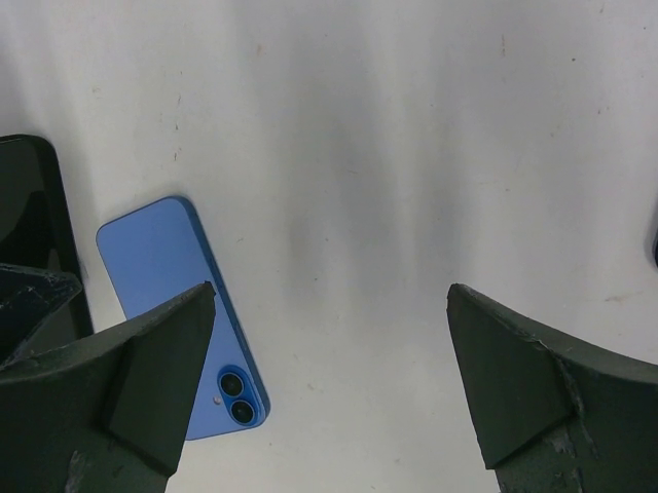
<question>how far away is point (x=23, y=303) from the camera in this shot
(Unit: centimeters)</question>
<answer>approximately 21.3 cm</answer>
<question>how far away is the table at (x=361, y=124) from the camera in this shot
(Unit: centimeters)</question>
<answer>approximately 20.3 cm</answer>
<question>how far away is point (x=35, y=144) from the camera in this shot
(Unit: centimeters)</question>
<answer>approximately 24.7 cm</answer>
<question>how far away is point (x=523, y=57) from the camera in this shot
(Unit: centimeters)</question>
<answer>approximately 18.0 cm</answer>
